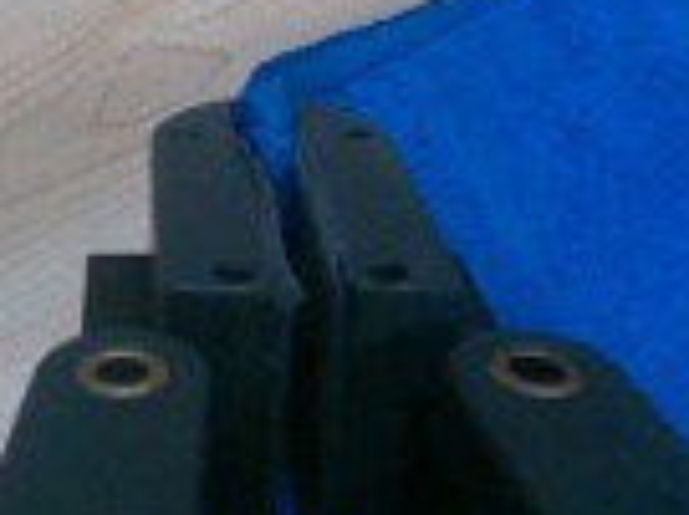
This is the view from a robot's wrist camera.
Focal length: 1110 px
Depth comparison of the spot at (273, 323) and the spot at (472, 175): the farther is the spot at (472, 175).
The spot at (589, 415) and the spot at (482, 400) are 0.6 centimeters apart.
Along the camera's viewing axis, the spot at (482, 400) is 7.4 centimeters out.
In the real scene, the spot at (400, 288) and the spot at (599, 277) are separated by 13.6 centimeters, point to point.
